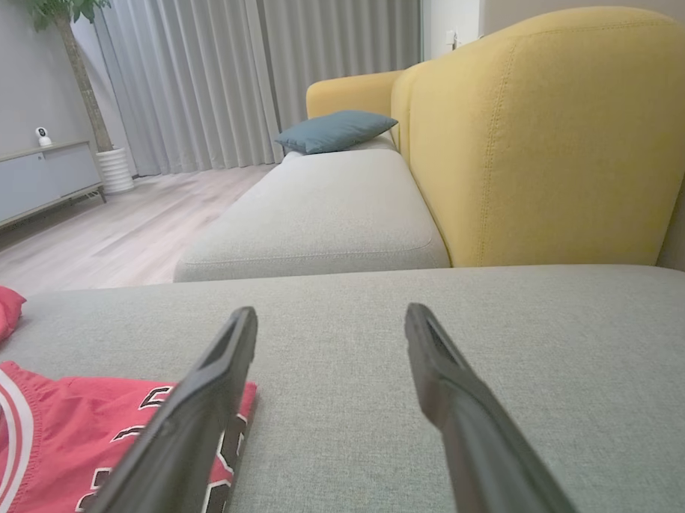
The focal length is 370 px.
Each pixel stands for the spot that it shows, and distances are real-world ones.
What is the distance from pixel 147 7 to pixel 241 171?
1696mm

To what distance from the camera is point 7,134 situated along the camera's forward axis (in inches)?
99.10

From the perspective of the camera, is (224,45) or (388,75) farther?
(224,45)

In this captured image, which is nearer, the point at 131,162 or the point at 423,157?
the point at 423,157

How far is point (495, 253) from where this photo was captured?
2.039 ft

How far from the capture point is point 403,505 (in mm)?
215

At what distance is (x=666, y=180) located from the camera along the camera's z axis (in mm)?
552

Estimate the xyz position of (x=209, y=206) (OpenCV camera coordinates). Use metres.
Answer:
(-0.920, -0.341, 2.536)

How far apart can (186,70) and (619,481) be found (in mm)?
4270

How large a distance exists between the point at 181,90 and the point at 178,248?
2.602m

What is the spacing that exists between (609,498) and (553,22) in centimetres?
57.1

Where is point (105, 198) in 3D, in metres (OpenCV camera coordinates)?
(-2.024, -0.498, 3.090)

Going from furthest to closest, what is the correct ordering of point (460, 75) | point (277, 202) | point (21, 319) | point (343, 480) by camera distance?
1. point (277, 202)
2. point (460, 75)
3. point (21, 319)
4. point (343, 480)

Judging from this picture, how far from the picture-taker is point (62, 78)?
9.979 feet

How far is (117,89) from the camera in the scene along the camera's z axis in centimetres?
371.3

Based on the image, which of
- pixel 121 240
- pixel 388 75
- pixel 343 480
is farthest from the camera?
pixel 388 75

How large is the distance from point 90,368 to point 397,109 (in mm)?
2004

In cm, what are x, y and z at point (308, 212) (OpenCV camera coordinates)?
(-7.9, -9.8, 84.0)

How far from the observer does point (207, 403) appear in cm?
7.3

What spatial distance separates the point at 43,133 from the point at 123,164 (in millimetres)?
643

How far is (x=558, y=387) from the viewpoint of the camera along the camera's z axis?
11.36 inches

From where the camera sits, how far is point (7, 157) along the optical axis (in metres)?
2.142

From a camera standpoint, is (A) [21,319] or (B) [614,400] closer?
(B) [614,400]
